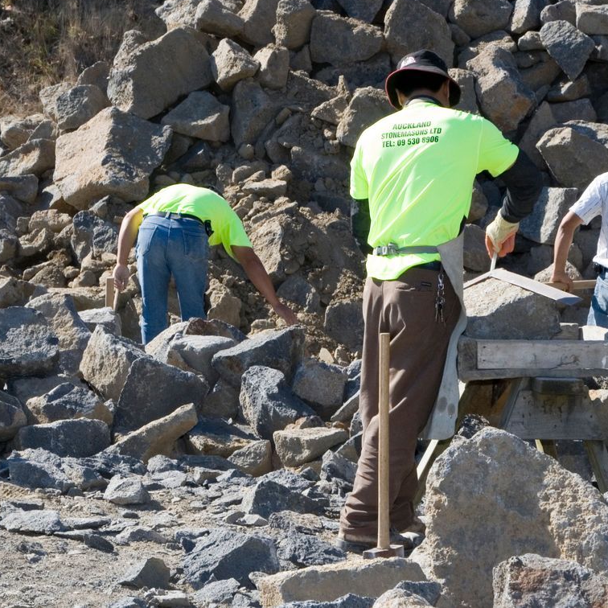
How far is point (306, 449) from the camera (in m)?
11.719
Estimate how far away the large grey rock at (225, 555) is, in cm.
814.1
